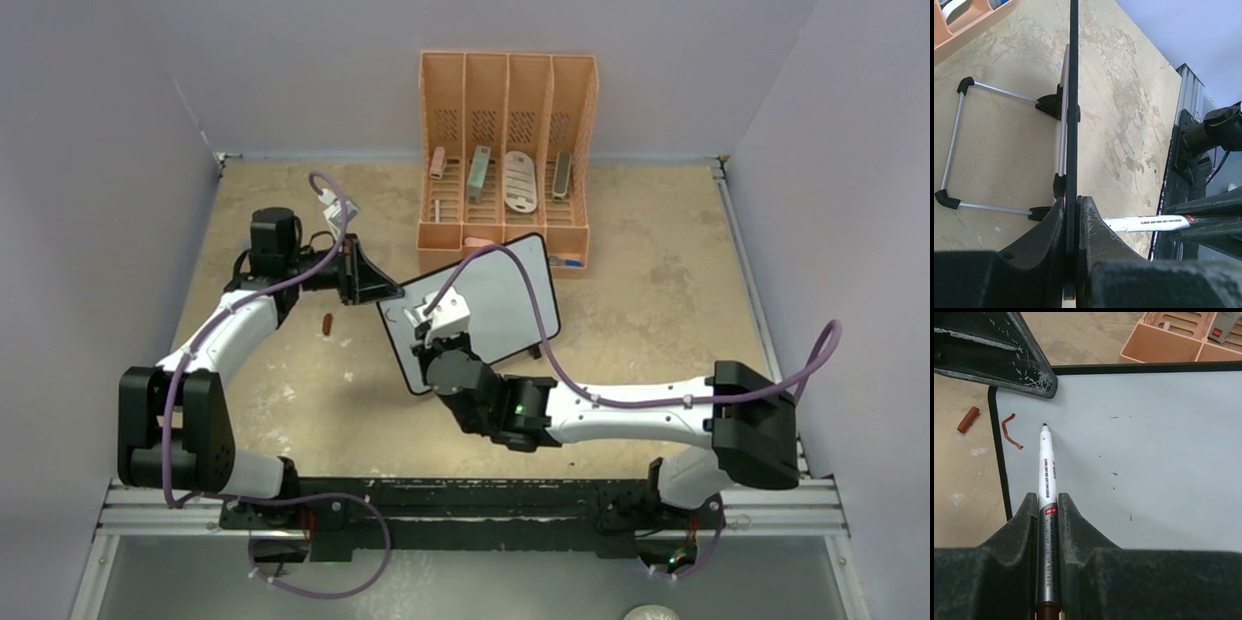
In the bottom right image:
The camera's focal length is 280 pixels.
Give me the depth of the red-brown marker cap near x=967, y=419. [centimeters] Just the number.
37.7

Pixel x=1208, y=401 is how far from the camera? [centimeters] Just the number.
19.9

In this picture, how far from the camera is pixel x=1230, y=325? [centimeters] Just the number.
44.7

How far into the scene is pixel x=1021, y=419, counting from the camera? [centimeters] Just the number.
19.5

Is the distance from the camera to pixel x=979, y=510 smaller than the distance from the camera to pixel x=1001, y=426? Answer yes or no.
No.

